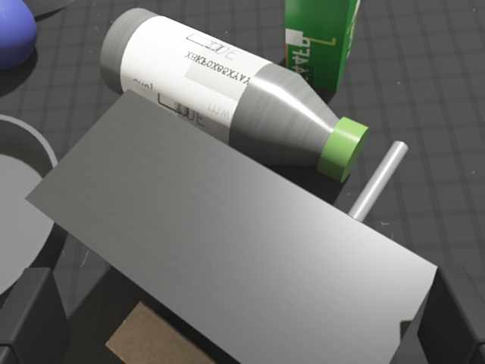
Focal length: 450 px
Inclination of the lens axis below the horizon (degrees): 64
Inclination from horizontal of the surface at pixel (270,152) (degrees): 78
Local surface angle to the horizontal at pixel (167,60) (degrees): 21
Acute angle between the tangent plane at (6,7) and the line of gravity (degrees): 40
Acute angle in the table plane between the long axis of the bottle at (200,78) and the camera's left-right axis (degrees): 32
